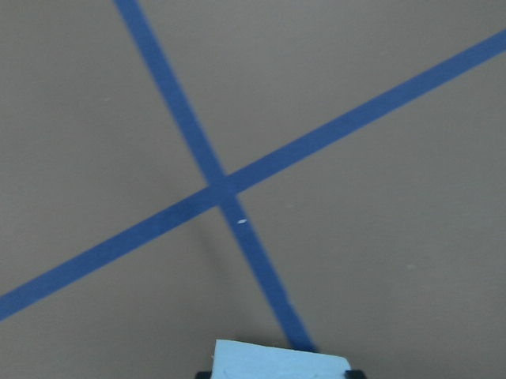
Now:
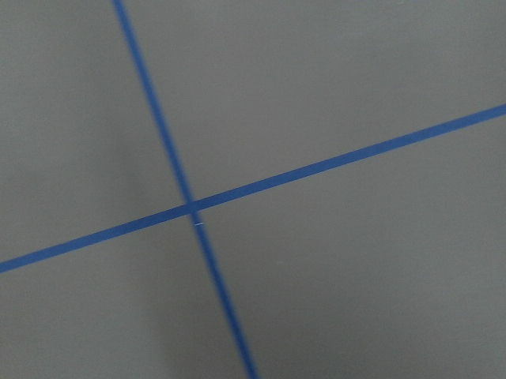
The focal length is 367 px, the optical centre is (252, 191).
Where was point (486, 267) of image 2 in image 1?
out of view
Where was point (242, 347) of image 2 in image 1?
out of view
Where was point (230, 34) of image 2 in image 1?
out of view
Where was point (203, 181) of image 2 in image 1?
[180, 161]
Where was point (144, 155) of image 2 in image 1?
[44, 132]
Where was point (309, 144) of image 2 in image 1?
[373, 55]
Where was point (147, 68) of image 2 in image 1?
out of view
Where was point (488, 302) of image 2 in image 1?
out of view
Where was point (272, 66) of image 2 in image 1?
out of view
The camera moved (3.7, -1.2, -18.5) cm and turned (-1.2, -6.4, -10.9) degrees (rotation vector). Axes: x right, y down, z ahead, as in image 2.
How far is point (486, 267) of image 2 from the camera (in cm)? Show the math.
Same point in image 1: out of view, so can't triangulate
Estimated depth ≈ 35.0 cm
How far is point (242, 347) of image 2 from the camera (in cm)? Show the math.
Same point in image 1: out of view, so can't triangulate
Estimated depth ≈ 36.0 cm
